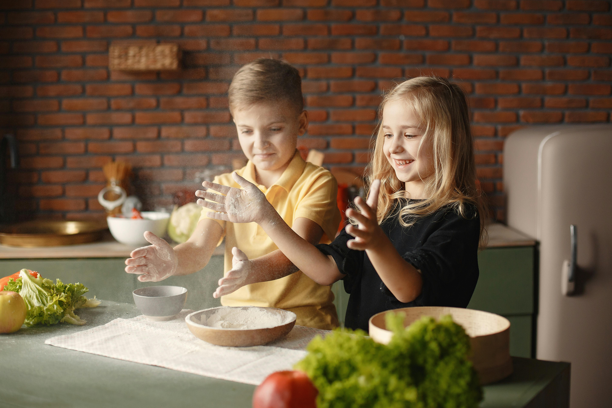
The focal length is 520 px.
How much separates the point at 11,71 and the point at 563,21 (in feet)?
8.84

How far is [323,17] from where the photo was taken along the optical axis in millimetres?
2514

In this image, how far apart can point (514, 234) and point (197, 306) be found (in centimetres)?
151

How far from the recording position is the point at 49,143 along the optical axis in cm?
254

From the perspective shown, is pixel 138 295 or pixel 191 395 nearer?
pixel 191 395

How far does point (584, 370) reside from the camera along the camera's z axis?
2.06 meters

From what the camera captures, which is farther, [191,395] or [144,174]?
[144,174]

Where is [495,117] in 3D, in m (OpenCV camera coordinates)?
(0.94, -0.43, 2.59)

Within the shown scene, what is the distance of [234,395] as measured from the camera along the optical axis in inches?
29.9

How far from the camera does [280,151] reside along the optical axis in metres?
1.27

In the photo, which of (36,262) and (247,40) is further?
(247,40)

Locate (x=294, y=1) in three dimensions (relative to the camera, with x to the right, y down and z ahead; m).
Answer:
(-0.06, -0.98, 2.50)

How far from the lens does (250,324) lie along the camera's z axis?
100 centimetres

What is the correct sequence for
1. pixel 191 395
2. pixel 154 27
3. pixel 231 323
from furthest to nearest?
pixel 154 27 → pixel 231 323 → pixel 191 395

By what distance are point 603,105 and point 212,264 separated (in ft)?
7.37

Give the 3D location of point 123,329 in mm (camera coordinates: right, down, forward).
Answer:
(-366, 252, 1044)

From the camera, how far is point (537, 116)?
260 cm

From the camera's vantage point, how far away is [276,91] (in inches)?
49.0

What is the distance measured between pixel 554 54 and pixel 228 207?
2165 millimetres

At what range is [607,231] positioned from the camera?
6.63ft

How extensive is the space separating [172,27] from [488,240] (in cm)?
174

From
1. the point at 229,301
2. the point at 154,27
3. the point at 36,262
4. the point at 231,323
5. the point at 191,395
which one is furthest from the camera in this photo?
the point at 154,27

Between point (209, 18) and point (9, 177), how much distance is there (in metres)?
1.24
